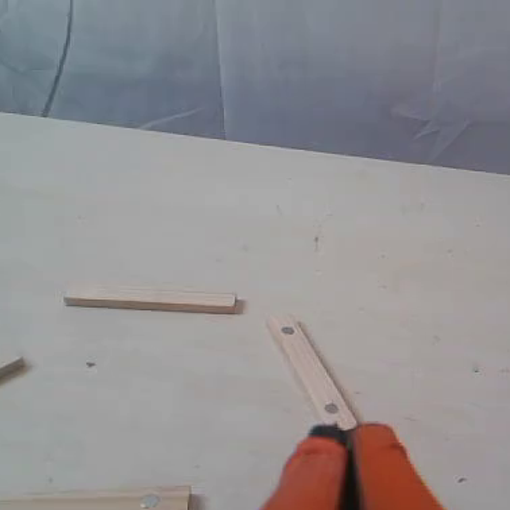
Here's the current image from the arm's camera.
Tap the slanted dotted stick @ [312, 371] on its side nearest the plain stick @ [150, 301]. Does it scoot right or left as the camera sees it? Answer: Right
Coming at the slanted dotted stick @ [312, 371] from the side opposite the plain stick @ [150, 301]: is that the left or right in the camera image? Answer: Right
